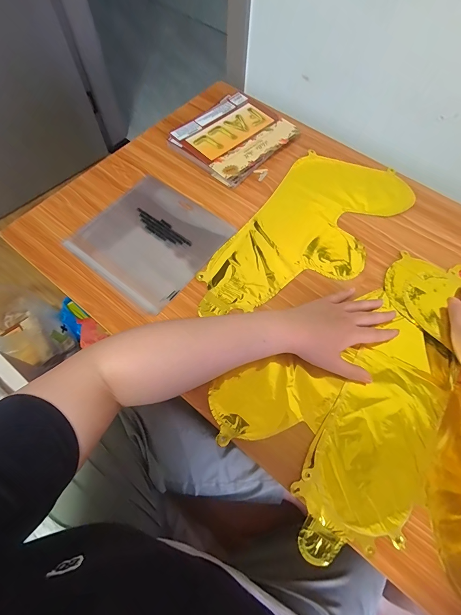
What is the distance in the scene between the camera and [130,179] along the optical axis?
0.539 metres

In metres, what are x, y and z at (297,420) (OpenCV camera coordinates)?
(0.083, 0.141, 0.367)

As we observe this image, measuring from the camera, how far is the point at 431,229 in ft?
1.653

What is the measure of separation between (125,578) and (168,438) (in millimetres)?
279

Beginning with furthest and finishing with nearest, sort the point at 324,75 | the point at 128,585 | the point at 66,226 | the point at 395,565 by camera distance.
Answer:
1. the point at 324,75
2. the point at 66,226
3. the point at 395,565
4. the point at 128,585

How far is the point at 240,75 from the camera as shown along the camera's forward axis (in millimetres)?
771

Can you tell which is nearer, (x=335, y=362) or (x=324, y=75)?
(x=335, y=362)

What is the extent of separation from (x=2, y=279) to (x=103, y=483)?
128.8 cm

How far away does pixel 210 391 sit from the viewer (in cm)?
38.0

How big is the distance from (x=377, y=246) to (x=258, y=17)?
633mm

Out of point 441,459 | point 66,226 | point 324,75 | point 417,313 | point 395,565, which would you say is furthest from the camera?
point 324,75

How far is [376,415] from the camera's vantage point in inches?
14.61

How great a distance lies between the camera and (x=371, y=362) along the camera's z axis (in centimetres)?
40.2

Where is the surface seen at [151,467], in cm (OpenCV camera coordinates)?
(-13.5, 27.4, 50.6)

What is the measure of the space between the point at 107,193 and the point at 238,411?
17.39 inches

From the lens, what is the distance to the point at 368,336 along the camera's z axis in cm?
39.5

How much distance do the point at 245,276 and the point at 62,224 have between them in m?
0.332

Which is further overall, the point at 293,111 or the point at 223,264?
the point at 293,111

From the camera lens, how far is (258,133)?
1.823 feet

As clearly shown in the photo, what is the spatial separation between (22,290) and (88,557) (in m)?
1.202

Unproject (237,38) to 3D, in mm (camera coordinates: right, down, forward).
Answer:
(17, -643, 706)

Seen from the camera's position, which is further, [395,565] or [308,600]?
[308,600]

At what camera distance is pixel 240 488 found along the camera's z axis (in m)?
0.544
